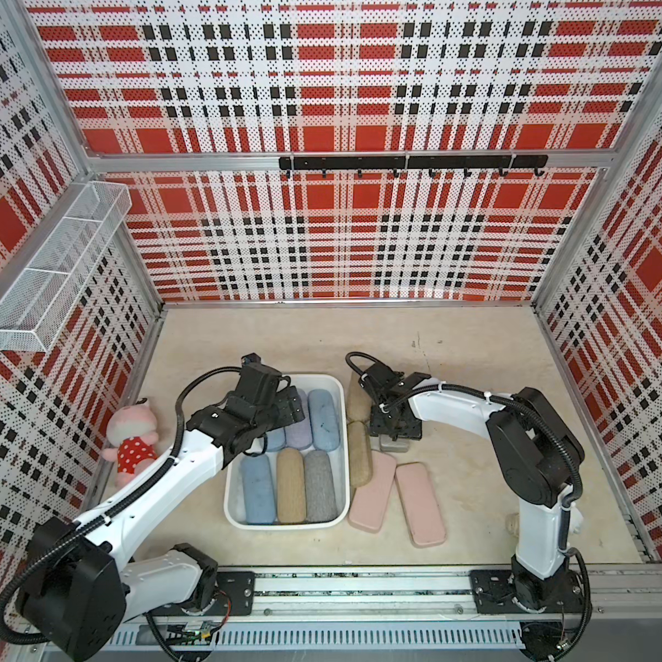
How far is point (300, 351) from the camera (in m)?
1.129
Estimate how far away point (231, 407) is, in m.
0.631
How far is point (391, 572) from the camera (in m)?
0.785
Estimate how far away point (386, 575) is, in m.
0.781
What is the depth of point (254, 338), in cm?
115.9
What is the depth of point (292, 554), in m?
0.802
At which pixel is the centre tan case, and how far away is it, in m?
(291, 486), 0.844 m
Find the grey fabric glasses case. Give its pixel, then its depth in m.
(320, 506), 0.818 m
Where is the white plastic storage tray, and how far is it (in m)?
(339, 384), 0.965 m
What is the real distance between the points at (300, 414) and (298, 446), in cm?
18.2
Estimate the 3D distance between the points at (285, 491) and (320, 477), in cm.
7.8
